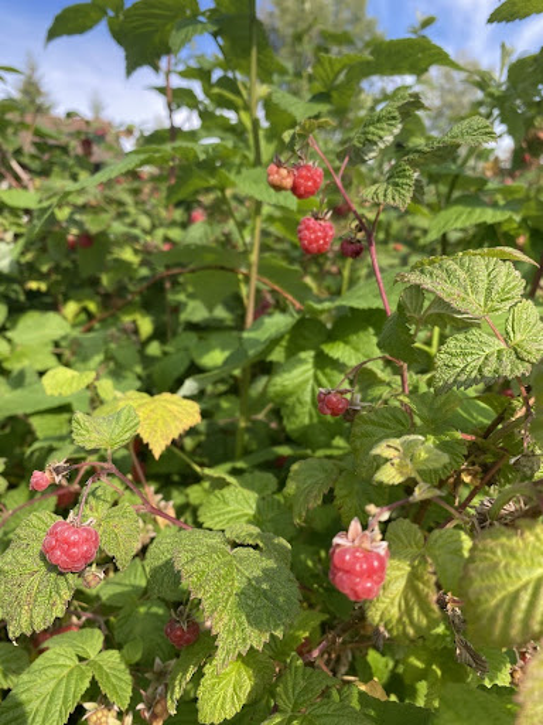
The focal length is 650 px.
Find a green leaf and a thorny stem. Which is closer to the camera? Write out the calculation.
Green leaf: at (236, 591), depth ≈ 21.4 cm
Thorny stem: at (371, 244), depth ≈ 26.8 cm
Compare the depths: 21.4 < 26.8
Closer to the camera: green leaf
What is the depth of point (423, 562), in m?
0.19
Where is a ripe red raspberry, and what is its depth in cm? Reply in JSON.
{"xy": [358, 562], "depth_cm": 17.4}
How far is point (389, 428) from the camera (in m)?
0.25
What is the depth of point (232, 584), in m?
0.21
